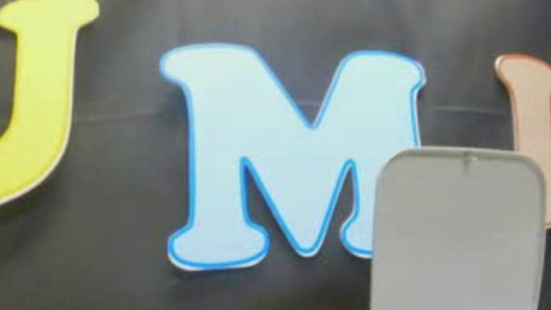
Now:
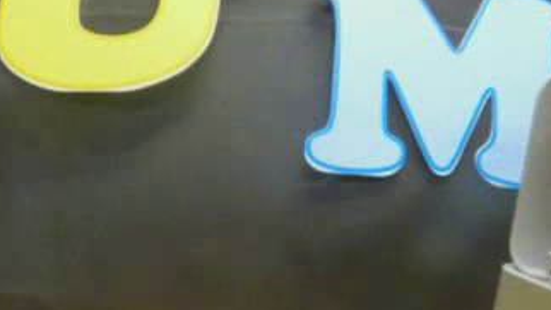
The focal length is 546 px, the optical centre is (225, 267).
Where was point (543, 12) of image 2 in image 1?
[399, 71]
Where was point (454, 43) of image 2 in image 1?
[309, 119]
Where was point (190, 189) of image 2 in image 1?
[61, 295]
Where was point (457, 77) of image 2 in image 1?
[314, 155]
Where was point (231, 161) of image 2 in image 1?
[98, 264]
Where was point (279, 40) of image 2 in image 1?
[136, 136]
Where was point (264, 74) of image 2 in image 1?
[123, 173]
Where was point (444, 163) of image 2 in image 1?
[308, 244]
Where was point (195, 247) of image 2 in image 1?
out of view
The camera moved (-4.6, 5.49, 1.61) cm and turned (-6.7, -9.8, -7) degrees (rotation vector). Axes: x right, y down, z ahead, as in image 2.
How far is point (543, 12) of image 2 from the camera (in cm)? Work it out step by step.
Match in image 1: (399, 71)
Lens distortion: too large to triangulate
Depth by eye ≈ 64.0 cm
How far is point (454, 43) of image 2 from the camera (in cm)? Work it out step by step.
Match in image 1: (309, 119)
Lens distortion: too large to triangulate
Depth by eye ≈ 66.0 cm
